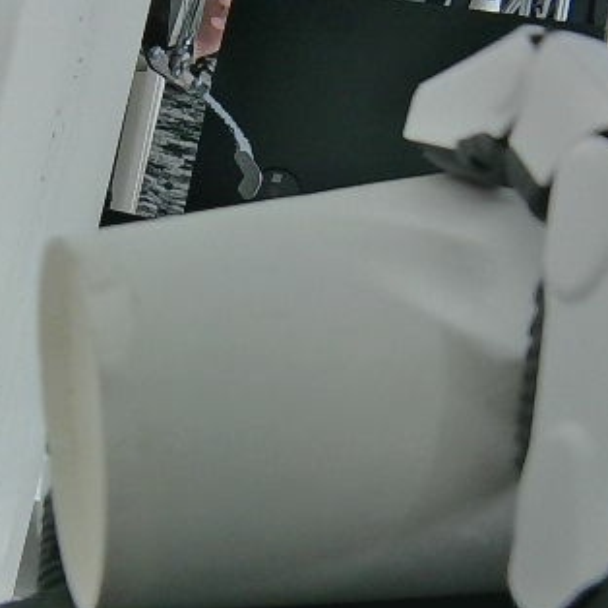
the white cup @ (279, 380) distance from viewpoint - 10.5 cm
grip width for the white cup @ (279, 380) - 5.9 cm
